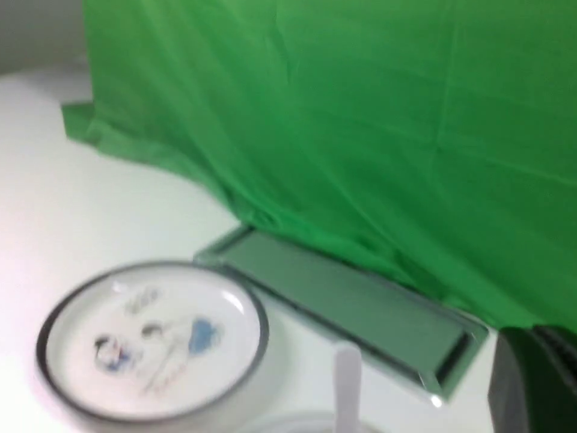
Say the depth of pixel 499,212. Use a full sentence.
Pixel 499,212 has a depth from the camera of 48.3cm.
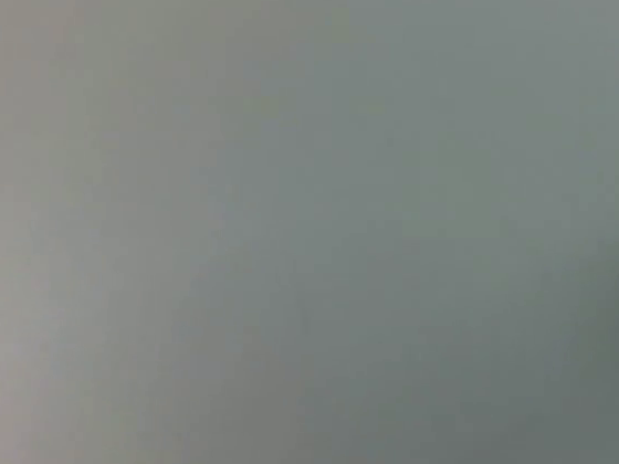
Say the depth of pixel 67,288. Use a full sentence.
Pixel 67,288 has a depth from the camera of 13.2cm.
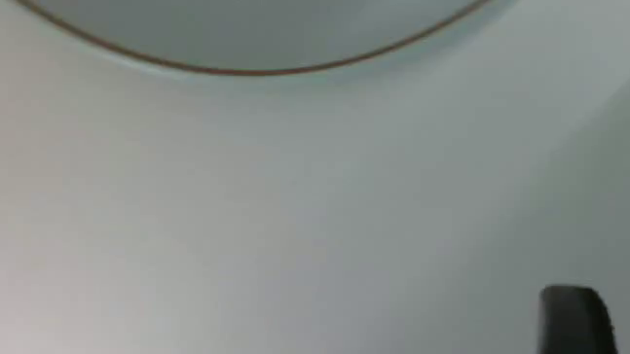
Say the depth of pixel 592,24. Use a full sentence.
Pixel 592,24 has a depth from the camera of 19.6cm.
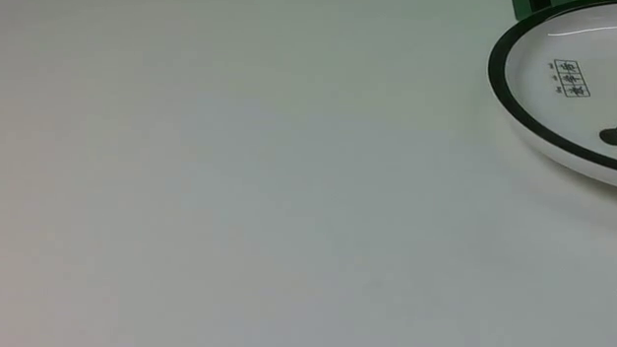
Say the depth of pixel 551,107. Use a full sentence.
Pixel 551,107 has a depth from the camera of 42.0cm.
